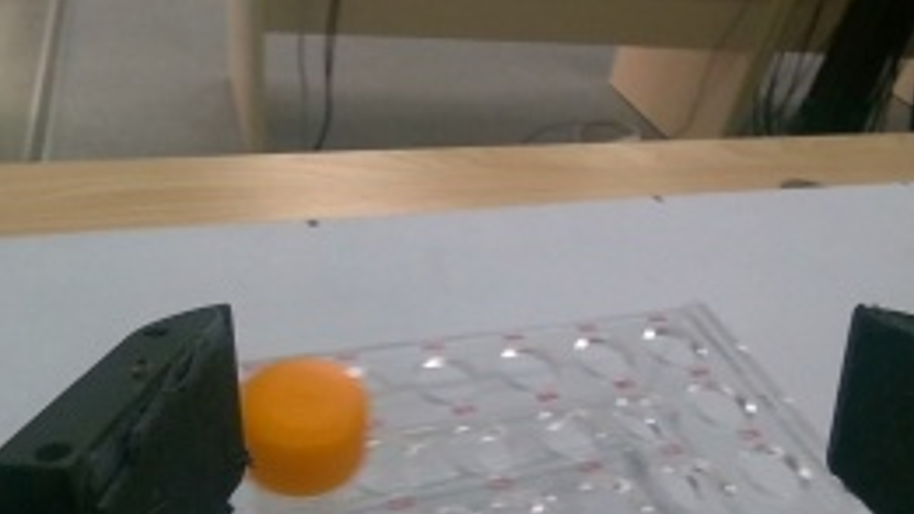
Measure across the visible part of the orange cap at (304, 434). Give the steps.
Physical size ≈ 2.1 cm
Endpoints: (304, 361), (304, 494)
Size in pixels = 494 - 361 = 133 px
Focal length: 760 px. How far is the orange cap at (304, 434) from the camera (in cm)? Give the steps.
Distance from the camera = focal length · physical size / size in pixels = 760 · 2.1 / 133 = 12.0 cm
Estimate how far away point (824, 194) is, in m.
0.478
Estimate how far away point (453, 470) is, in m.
0.178
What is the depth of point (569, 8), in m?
1.559
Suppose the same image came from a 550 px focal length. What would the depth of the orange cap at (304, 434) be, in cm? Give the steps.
Distance from the camera = focal length · physical size / size in pixels = 550 · 2.1 / 133 = 8.7 cm
